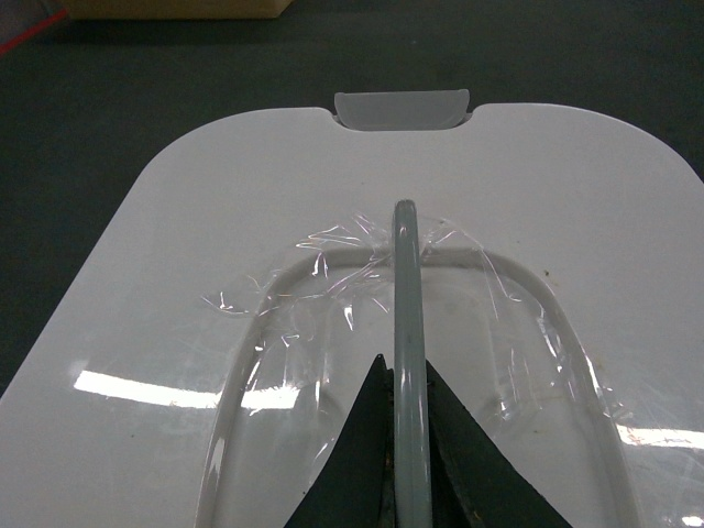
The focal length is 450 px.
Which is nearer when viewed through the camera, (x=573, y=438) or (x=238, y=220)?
(x=573, y=438)

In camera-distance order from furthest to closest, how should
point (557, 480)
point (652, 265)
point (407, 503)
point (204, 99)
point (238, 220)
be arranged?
point (204, 99), point (238, 220), point (652, 265), point (557, 480), point (407, 503)

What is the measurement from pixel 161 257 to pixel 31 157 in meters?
0.56

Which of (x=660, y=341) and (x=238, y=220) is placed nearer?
(x=660, y=341)

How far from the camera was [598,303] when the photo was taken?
0.13 metres

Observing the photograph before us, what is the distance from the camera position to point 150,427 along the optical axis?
0.11 metres

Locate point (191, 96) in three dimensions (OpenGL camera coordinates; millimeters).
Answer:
(-253, 267, -660)

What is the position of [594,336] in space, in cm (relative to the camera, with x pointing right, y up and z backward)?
(6.6, -1.7, -12.6)

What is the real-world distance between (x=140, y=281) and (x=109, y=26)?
100.5 cm

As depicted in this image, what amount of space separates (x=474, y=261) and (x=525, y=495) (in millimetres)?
94

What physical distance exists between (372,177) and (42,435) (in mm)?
134

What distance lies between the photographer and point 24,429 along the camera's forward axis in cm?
11.6

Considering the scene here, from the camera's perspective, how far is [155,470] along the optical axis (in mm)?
108

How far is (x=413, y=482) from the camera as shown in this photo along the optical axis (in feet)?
0.22

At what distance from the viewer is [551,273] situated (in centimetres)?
14.1

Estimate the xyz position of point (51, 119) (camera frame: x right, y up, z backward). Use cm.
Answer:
(-44.7, 22.5, -63.7)

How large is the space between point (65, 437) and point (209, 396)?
0.04m

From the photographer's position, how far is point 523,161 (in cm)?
18.1

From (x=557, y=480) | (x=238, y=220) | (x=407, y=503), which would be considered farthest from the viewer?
(x=238, y=220)

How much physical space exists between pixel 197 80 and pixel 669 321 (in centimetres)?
74.0

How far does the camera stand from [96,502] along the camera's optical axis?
104 mm

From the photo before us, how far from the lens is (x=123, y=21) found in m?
0.91

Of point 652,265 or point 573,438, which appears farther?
point 652,265
